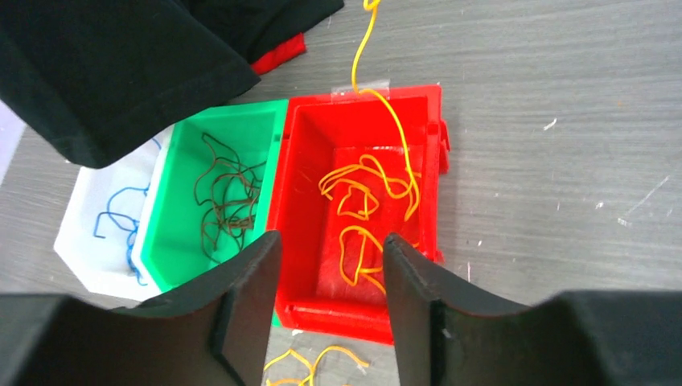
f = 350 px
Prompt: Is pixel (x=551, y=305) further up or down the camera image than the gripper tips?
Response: Down

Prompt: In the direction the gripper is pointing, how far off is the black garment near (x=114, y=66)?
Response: About 9.4 centimetres

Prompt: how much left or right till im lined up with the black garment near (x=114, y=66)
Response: Left: 11.8 centimetres

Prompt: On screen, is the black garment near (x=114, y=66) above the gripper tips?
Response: Yes

